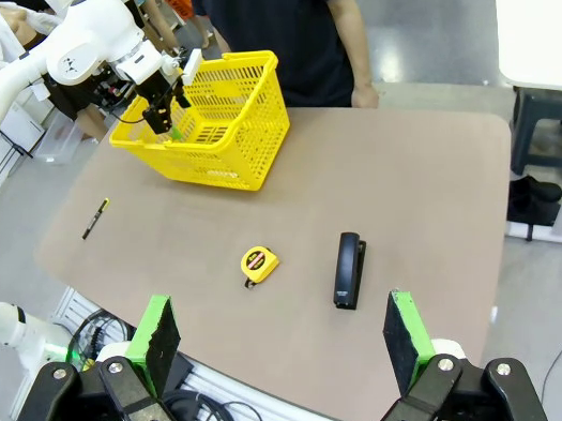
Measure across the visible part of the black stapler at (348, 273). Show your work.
Physical size: about 12.0 cm
Opposite edges: (343, 309), (354, 232)
Size in pixels = sqrt((354 - 343)^2 + (309 - 232)^2) = 78 px
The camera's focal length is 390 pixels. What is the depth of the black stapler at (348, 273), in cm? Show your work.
Distance from the camera = focal length * physical size / size in pixels = 390 * 12.0 / 78 = 60.0 cm
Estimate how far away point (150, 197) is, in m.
0.938
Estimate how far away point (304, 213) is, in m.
0.724
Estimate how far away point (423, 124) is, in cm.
72.9
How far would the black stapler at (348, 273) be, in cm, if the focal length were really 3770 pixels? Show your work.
Distance from the camera = focal length * physical size / size in pixels = 3770 * 12.0 / 78 = 580.0 cm
